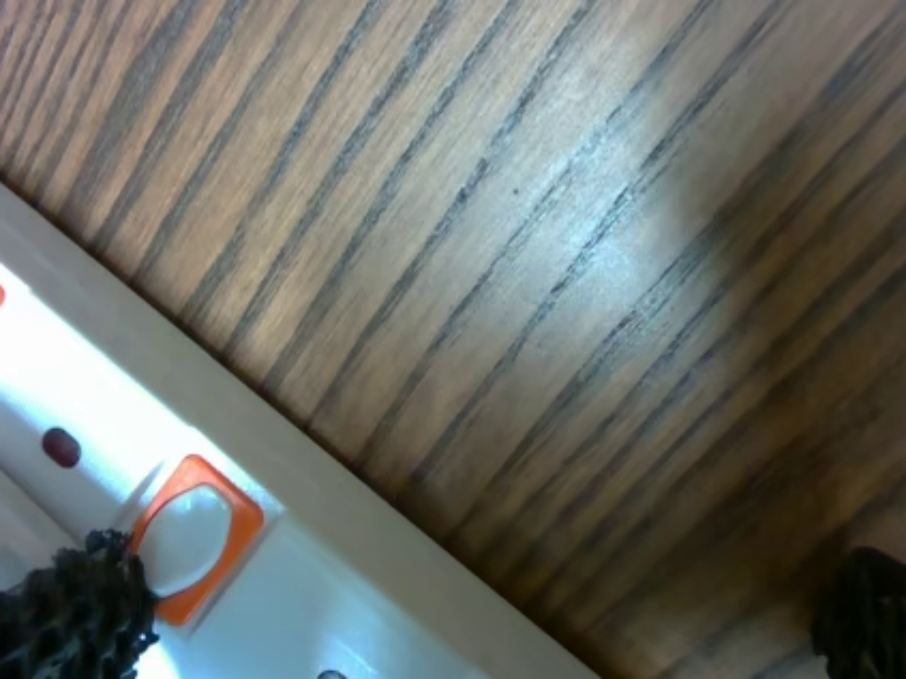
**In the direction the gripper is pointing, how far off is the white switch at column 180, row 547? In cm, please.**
0.7 cm

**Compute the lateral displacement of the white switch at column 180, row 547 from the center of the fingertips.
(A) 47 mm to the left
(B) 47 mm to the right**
(A)

